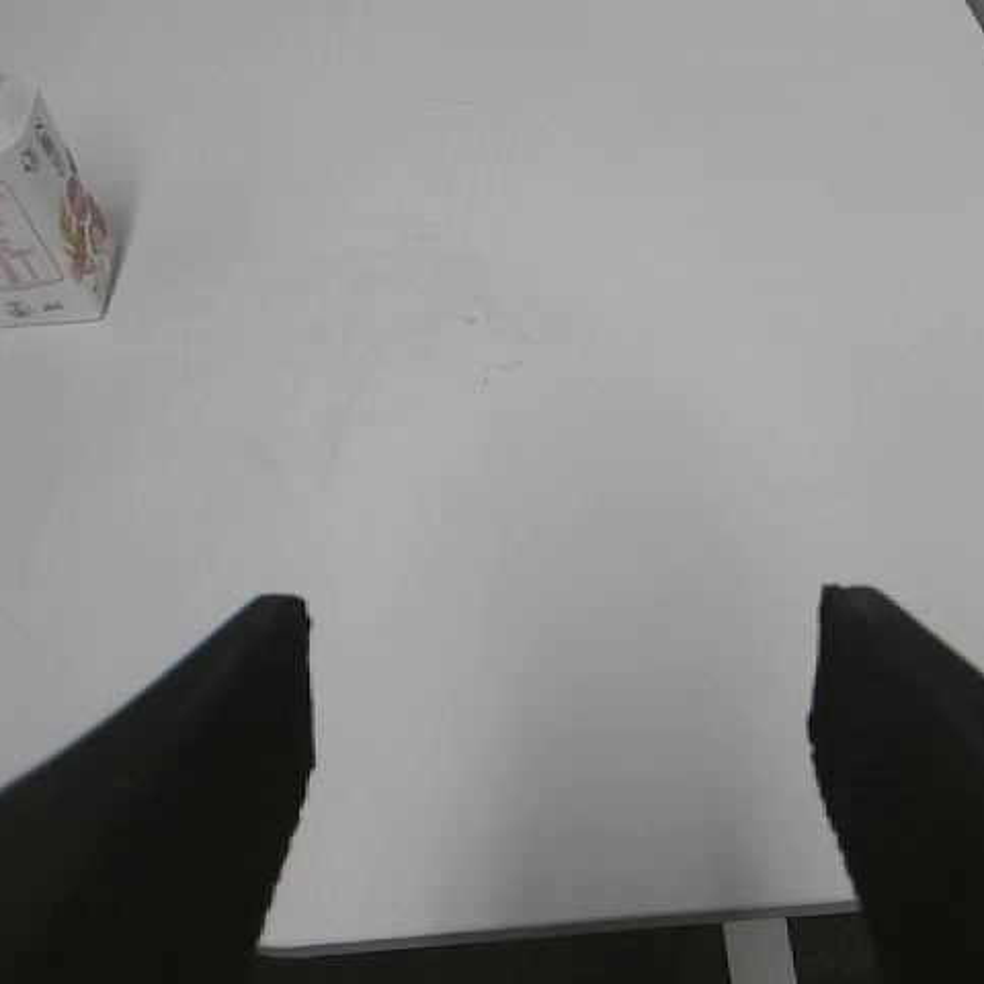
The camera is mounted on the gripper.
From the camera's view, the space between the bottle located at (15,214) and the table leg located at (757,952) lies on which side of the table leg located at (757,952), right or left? Left.
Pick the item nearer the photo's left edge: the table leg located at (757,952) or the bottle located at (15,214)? The bottle.
